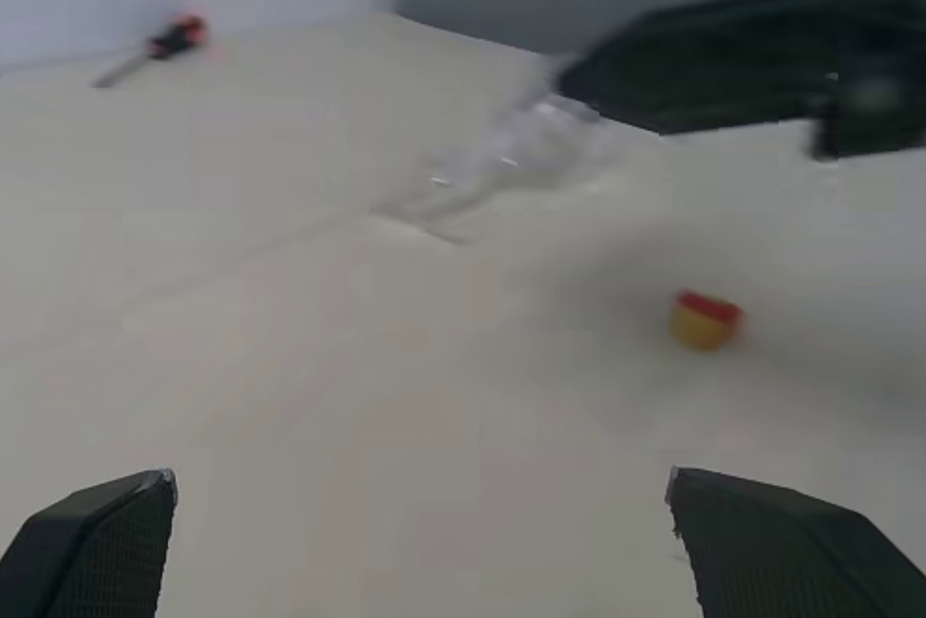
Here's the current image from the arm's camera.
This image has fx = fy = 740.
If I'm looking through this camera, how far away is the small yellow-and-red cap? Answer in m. about 0.311 m
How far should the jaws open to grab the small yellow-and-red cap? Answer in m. about 0.027 m
